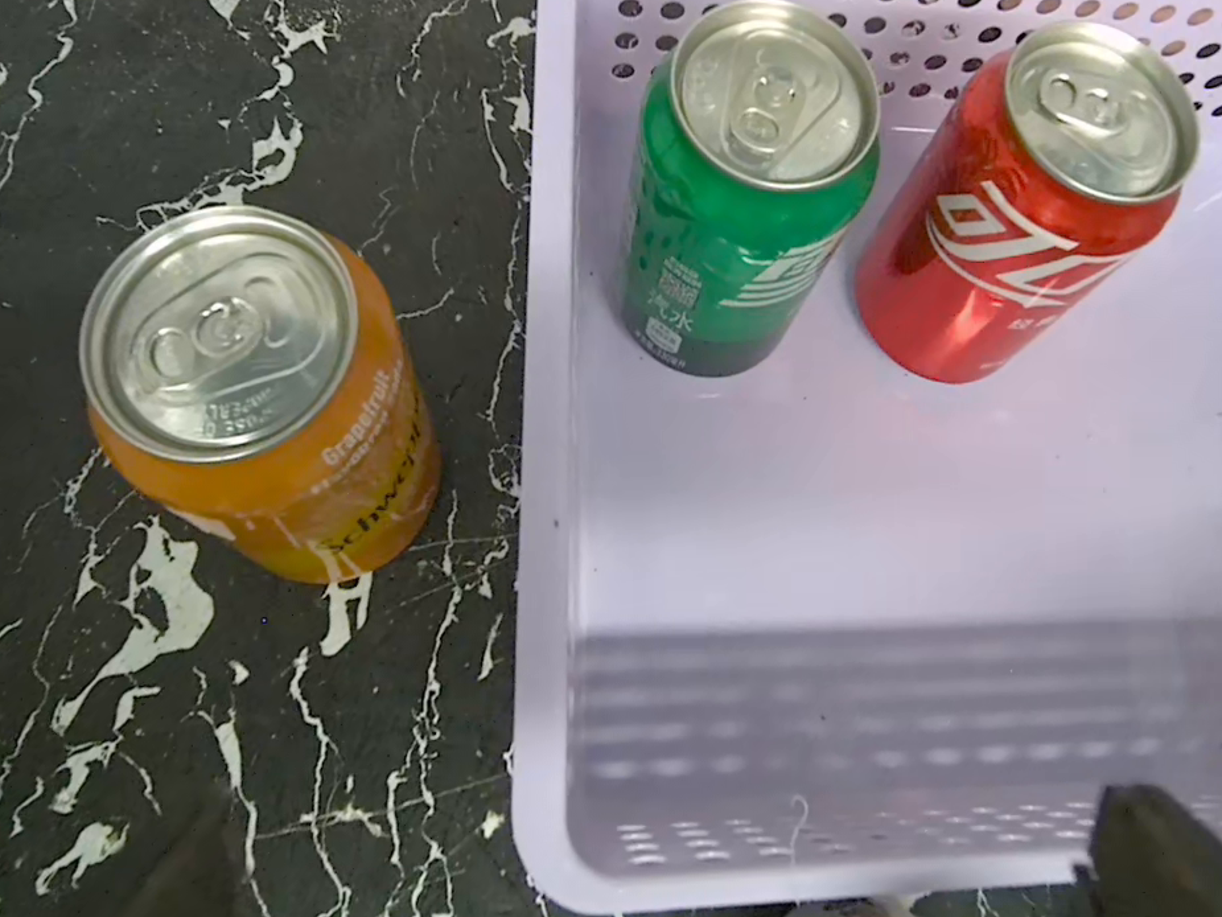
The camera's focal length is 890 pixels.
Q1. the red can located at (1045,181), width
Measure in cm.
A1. Looks like 6.0 centimeters.

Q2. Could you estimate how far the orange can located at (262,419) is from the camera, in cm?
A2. It's roughly 17.8 centimeters from the lens.

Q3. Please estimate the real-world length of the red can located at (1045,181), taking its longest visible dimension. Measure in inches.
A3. Around 4.6 inches long.

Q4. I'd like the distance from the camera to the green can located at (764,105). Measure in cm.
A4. 22.1 centimeters, roughly.

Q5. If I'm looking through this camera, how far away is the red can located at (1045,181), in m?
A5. Roughly 0.228 meters from the viewpoint.

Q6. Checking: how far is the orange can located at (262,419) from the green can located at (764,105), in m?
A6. About 0.132 meters.

